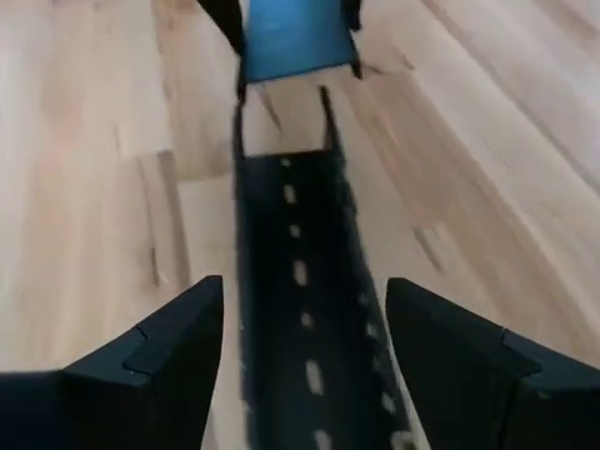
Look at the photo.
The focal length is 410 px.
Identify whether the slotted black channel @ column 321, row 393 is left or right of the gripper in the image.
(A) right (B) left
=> (A)
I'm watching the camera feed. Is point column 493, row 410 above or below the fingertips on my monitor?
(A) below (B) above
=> (A)
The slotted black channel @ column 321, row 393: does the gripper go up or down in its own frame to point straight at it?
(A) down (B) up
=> (A)
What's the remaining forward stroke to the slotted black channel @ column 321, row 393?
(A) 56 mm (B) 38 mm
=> (B)
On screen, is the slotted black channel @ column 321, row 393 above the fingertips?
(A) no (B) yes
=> (A)
